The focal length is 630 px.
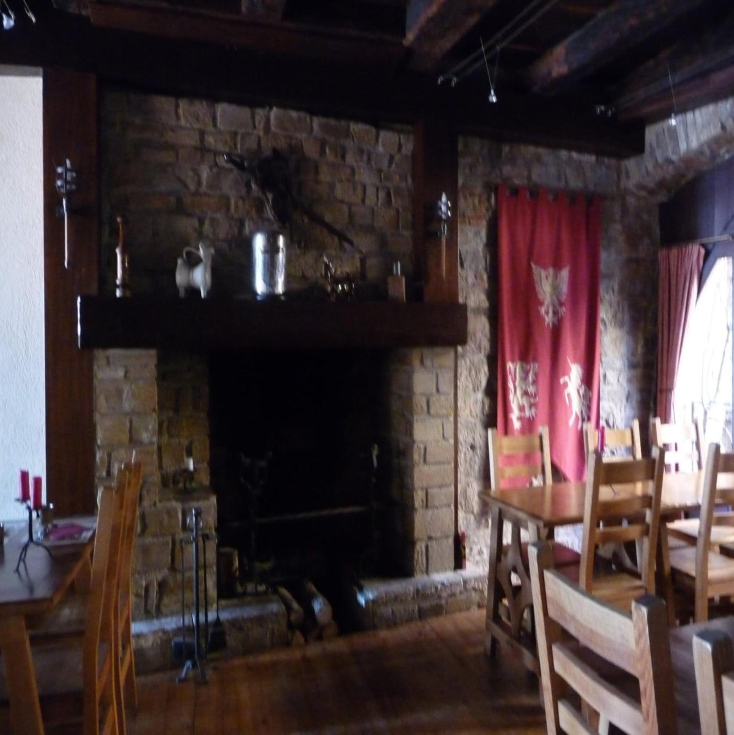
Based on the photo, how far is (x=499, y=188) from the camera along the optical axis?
3.54 meters

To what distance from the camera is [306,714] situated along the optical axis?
239 centimetres

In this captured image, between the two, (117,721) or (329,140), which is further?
(329,140)

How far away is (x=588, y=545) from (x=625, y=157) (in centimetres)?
264

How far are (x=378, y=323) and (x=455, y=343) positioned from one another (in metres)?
0.44

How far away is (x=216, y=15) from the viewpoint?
8.82ft

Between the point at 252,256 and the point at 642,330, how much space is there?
255 centimetres

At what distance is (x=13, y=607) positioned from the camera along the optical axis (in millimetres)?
1541

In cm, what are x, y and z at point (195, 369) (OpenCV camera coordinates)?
(-83, 1, 307)

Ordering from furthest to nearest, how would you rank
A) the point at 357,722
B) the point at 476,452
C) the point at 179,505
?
1. the point at 476,452
2. the point at 179,505
3. the point at 357,722

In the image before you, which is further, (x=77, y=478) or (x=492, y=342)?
(x=492, y=342)

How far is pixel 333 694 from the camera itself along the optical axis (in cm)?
254

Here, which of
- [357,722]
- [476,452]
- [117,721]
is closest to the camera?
[117,721]

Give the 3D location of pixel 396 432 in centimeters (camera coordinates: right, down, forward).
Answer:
(16, 36, 347)

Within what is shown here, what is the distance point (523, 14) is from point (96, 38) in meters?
1.81

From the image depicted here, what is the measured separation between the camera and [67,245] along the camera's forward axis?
2.66m

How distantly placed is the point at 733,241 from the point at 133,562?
3618 millimetres

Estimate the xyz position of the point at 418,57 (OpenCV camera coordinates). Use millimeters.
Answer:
(244, -1482, 3018)

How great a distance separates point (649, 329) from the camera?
409cm

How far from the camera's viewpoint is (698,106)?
3.50 meters

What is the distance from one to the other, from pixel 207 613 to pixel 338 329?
1390 millimetres

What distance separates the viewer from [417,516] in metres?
3.29
